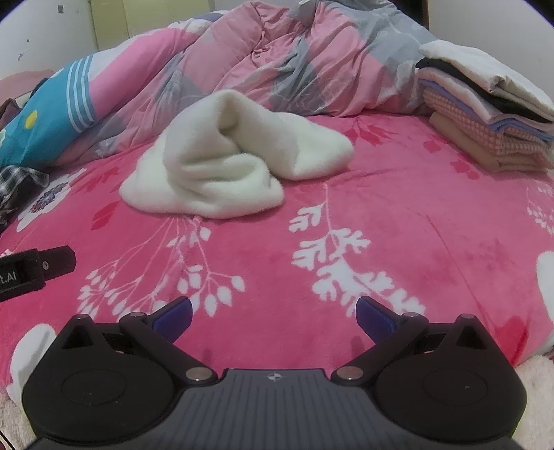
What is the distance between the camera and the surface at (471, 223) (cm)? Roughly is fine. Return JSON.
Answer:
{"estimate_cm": 24}
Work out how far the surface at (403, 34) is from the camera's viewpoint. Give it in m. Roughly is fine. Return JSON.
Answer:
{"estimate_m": 0.47}
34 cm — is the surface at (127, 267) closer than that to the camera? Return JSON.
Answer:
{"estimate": true}
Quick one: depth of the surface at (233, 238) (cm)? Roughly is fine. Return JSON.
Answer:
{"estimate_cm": 27}
